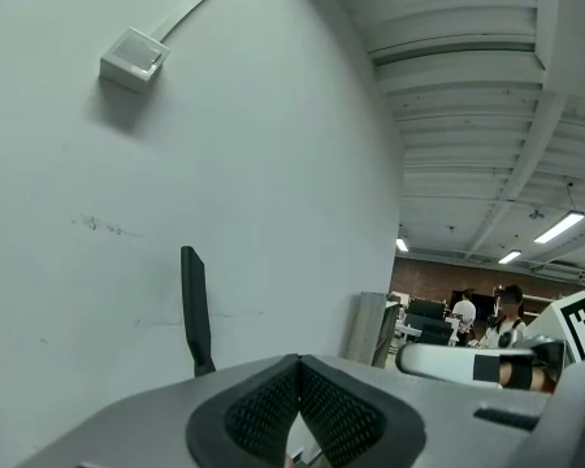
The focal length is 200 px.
- distance camera to the spot at (466, 134): 57.7 in
- depth to the spot at (350, 299): 37.7 in
- Euclidean the spot at (304, 229)–the spot at (297, 109): 14.7 in
- direct distance the spot at (425, 99)–the spot at (466, 134): 24.1 in
- nearest pick (the spot at (304, 229), the spot at (425, 99)): the spot at (304, 229)
- the spot at (297, 109) distance to camera: 22.3 in
